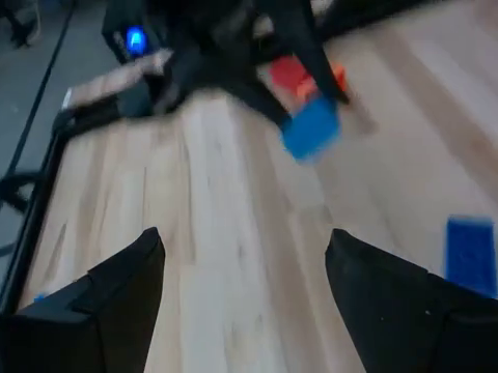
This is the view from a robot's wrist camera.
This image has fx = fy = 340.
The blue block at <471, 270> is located 246 mm from the end effector's fingertips.
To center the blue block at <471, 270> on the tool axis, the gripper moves 190 mm to the right and 92 mm down.
